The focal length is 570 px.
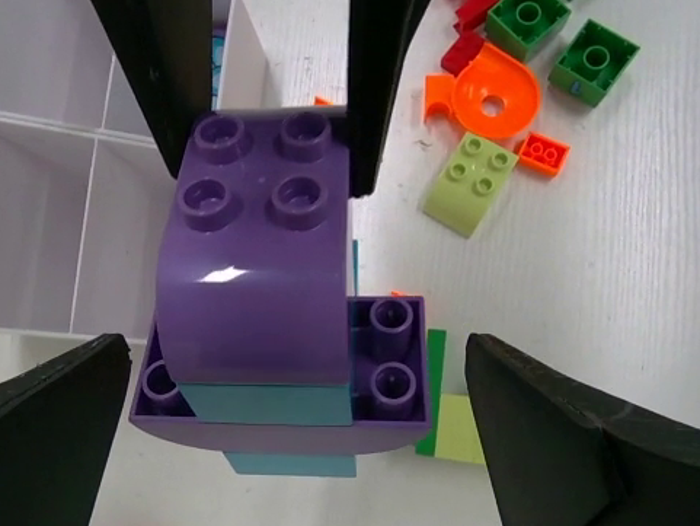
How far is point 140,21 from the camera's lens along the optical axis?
0.092 meters

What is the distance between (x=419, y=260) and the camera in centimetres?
33.0

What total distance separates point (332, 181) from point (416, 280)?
23.0 centimetres

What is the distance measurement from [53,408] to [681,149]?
33.9 cm

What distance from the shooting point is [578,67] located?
324 millimetres

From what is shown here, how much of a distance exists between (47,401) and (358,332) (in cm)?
6.8

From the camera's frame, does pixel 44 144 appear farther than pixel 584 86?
No

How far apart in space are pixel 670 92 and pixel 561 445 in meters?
0.305

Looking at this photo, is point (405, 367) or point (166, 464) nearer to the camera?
point (405, 367)

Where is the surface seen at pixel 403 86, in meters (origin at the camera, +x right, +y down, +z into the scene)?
(0.032, -0.105, 0.348)

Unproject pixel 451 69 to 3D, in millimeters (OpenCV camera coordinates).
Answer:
(59, -113, 341)

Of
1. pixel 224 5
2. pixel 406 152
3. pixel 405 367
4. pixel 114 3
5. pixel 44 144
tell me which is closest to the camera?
pixel 114 3

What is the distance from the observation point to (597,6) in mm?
344

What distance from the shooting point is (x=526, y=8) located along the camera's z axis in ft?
1.077

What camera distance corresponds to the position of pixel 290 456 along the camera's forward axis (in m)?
0.141

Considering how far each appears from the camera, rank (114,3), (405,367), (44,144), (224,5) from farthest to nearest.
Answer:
(224,5) → (44,144) → (405,367) → (114,3)

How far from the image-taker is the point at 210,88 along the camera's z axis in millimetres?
124

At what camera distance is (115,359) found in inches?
5.50

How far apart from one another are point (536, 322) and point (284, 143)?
0.248m

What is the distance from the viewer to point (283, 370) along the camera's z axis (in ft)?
0.327

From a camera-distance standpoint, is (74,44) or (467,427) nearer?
(467,427)

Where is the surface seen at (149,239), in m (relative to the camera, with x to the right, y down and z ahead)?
(-0.115, -0.013, 0.318)

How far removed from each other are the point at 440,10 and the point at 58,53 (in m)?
0.223
